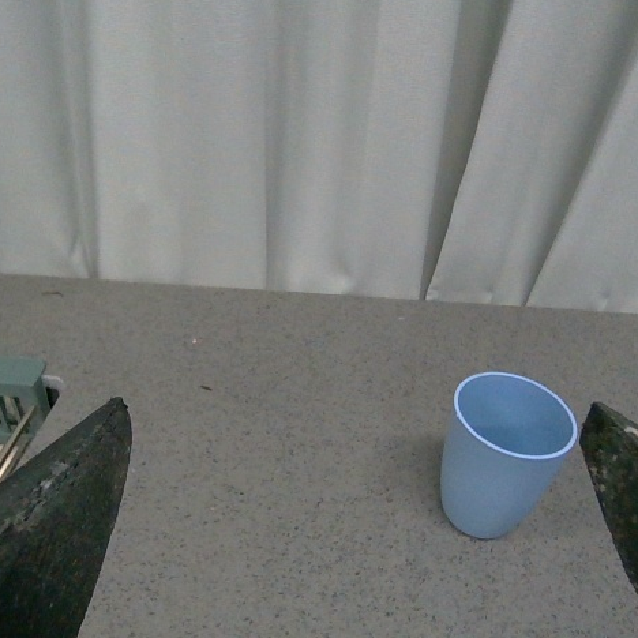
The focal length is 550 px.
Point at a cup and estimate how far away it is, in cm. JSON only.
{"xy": [511, 434], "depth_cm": 40.2}
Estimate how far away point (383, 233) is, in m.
0.627
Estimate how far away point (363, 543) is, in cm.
38.6
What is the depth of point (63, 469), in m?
0.077
